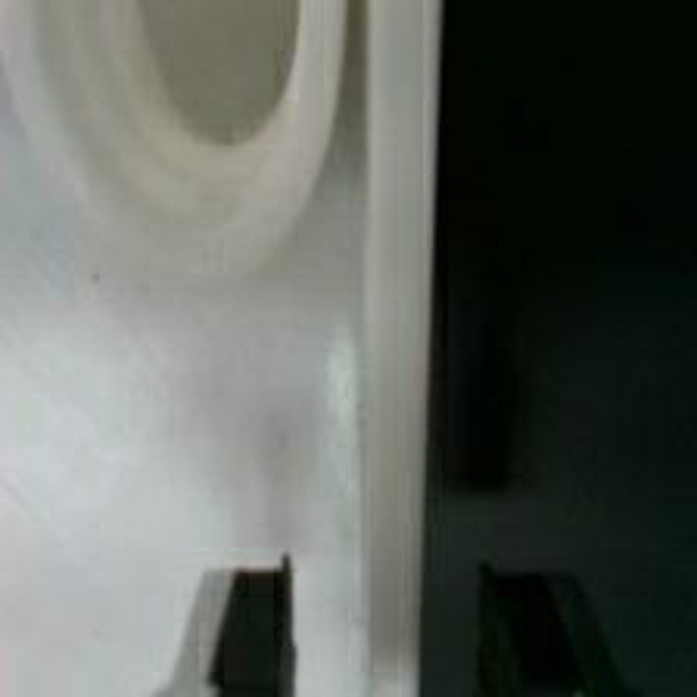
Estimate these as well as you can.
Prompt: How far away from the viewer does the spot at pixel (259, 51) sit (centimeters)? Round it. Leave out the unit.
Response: 9

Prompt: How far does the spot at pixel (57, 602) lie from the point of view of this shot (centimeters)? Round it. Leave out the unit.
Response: 11

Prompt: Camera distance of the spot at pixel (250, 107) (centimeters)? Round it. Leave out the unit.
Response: 9

